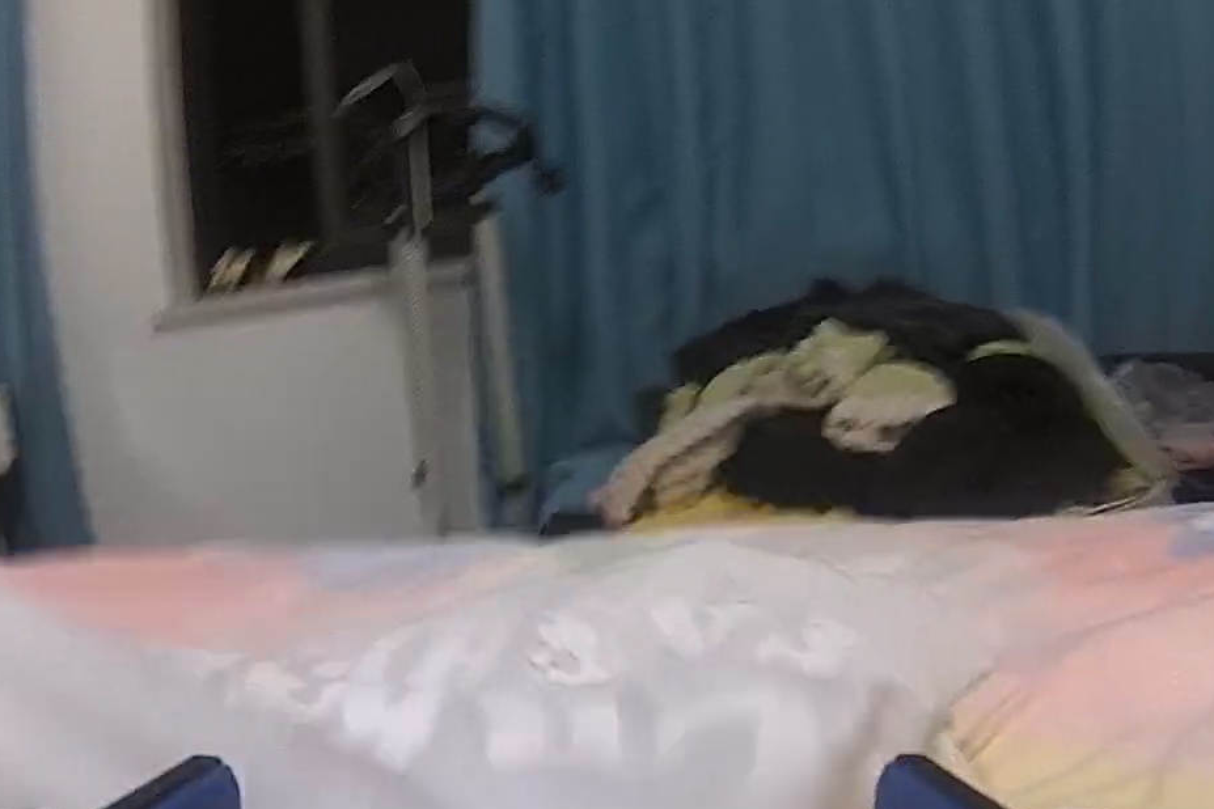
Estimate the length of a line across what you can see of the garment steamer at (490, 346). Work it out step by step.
Real size ≈ 63.8 cm
Edge pixels: (440, 95), (526, 520)
Apparent size = √((526 − 440)² + (520 − 95)²) = 434 px
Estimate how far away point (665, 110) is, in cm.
151.7
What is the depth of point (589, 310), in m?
1.605
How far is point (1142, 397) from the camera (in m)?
1.356
